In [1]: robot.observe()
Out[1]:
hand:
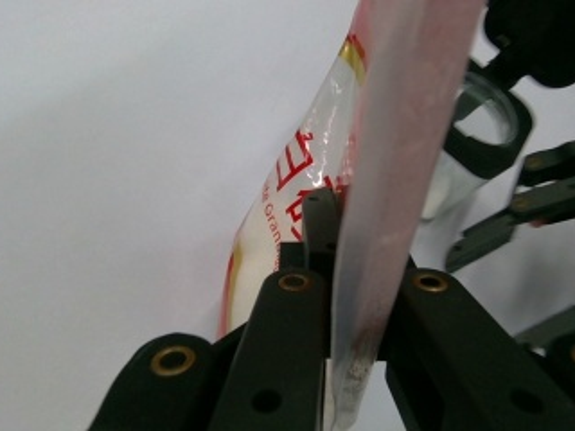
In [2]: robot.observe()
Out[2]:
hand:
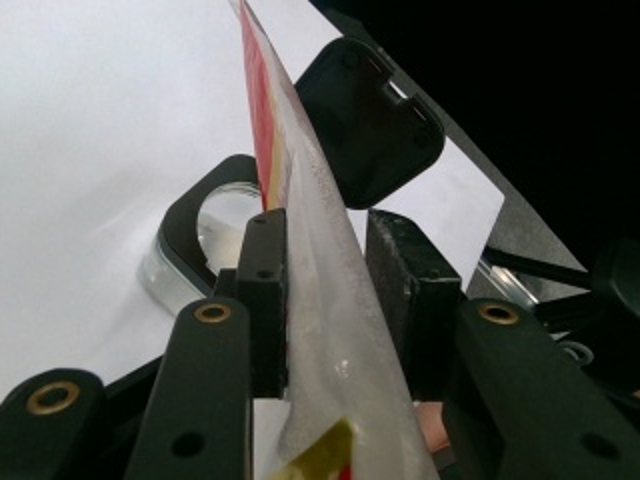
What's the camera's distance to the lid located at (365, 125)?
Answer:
0.206 meters
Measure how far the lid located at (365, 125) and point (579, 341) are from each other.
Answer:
0.343 meters
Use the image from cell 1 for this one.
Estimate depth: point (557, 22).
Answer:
0.224 meters
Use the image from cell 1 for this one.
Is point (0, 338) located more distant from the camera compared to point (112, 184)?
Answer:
no
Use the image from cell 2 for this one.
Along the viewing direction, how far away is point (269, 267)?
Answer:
0.084 meters
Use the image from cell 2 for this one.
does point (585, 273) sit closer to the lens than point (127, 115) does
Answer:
no
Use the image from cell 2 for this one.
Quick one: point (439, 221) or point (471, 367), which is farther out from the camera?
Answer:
point (439, 221)
